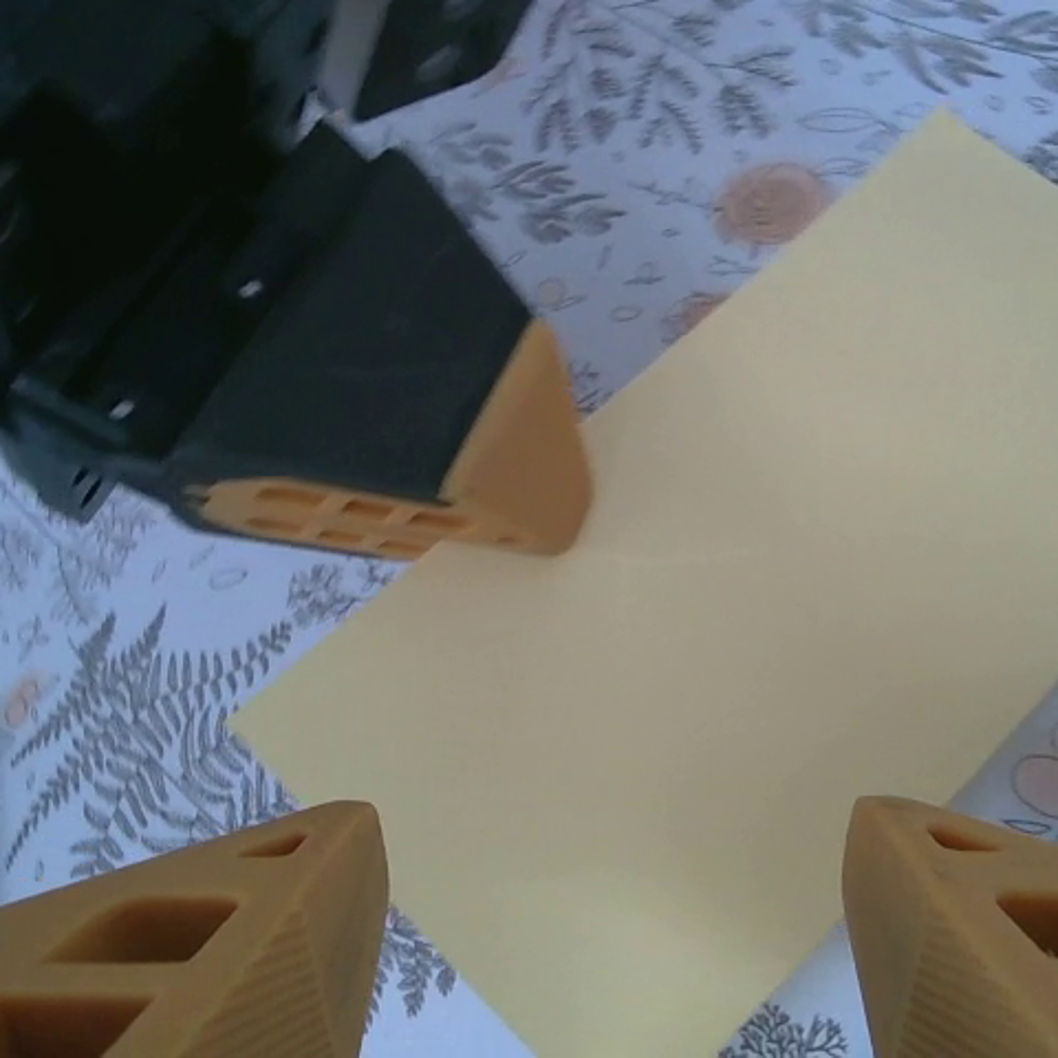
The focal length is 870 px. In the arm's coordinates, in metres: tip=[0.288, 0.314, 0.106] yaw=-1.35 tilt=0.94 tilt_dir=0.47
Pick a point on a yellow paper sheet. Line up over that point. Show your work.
Yellow paper sheet: pixel (895, 483)
Going straight down, the gripper lands at: (761, 882)
Gap right in the picture ≈ 0.036 m
Gap up in the picture ≈ 0.079 m
Picture right, in the arm's axes = (cos(yaw), sin(yaw)) = (cos(-1.35), sin(-1.35)) = (0.219, -0.976)
Picture up, in the arm's axes = (-sin(yaw), cos(yaw)) = (0.976, 0.219)
Move = gap right * picture right + gap up * picture up = 0.036 * (0.219, -0.976) + 0.079 * (0.976, 0.219) = (0.085, -0.018) m
Goal = tip + move = (0.288, 0.314) + (0.085, -0.018) = (0.373, 0.296) m
Distance to move = sqrt(0.085^2 + (-0.018)^2) = 0.087 m
Lined up already (within 0.02 m)? 0.087 >= 0.02, so no
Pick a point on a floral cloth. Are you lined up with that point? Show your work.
Floral cloth: pixel (87, 655)
Going straight down, the gripper lands at: (761, 882)
Gap right in the picture ≈ -0.192 m
Gap up in the picture ≈ 0.065 m
Picture right, in the arm's axes = (cos(yaw), sin(yaw)) = (cos(-1.35), sin(-1.35)) = (0.219, -0.976)
Picture up, in the arm's axes = (-sin(yaw), cos(yaw)) = (0.976, 0.219)
Move = gap right * picture right + gap up * picture up = -0.192 * (0.219, -0.976) + 0.065 * (0.976, 0.219) = (0.021, 0.202) m
Goal = tip + move = (0.288, 0.314) + (0.021, 0.202) = (0.309, 0.516) m
Distance to move = sqrt(0.021^2 + 0.202^2) = 0.203 m
Lined up (within 0.02 m)? 0.203 >= 0.02, so no
